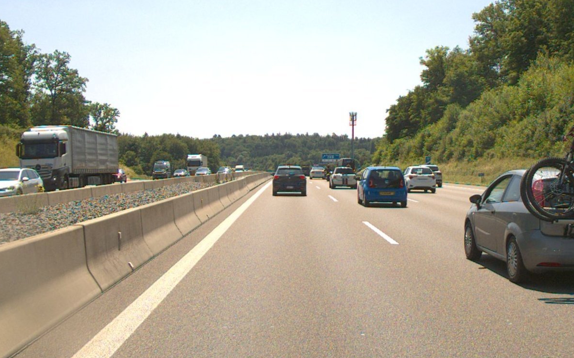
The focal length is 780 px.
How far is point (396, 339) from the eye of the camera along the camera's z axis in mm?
6774

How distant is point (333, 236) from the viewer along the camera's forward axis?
54.3ft

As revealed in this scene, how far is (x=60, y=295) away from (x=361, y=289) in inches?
144

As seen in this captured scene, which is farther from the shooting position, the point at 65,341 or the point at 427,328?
the point at 427,328

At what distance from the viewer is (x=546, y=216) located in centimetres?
921

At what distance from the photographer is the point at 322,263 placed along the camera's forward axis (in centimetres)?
1210

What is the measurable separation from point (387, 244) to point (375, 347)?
27.4 ft

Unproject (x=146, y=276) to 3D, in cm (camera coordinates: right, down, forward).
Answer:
(-190, 125, 1058)

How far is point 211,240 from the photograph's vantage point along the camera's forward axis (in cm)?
1565

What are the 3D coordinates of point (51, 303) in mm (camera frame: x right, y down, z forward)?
(-2227, 1123, 7445)

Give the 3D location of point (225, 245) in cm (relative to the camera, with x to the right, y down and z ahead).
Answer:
(-115, 118, 1454)

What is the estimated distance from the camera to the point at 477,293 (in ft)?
30.6

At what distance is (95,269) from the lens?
30.5 ft

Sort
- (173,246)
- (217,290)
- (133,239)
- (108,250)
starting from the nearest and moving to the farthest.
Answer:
1. (217,290)
2. (108,250)
3. (133,239)
4. (173,246)

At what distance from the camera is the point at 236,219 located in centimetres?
2125

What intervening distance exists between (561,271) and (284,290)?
3223 millimetres

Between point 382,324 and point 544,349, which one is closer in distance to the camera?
point 544,349

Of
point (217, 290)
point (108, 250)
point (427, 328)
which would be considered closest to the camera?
point (427, 328)

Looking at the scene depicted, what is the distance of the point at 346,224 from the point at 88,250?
11.5 metres

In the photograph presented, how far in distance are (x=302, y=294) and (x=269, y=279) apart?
1162 mm

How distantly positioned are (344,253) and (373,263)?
1.31 meters

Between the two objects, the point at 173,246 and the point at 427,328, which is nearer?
the point at 427,328

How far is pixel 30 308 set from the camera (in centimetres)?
696
